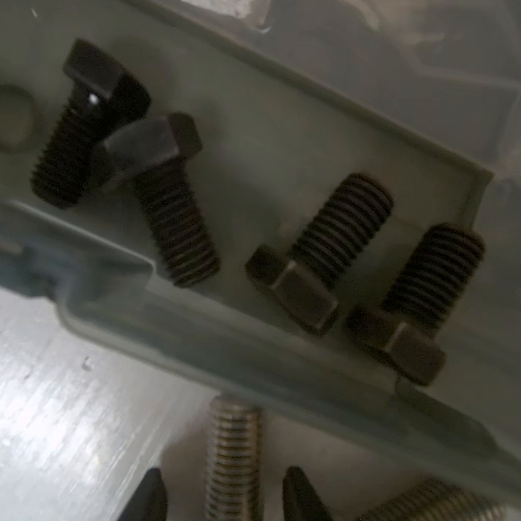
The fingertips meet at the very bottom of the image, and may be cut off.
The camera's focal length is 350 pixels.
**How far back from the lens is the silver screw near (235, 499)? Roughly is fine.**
0.09m

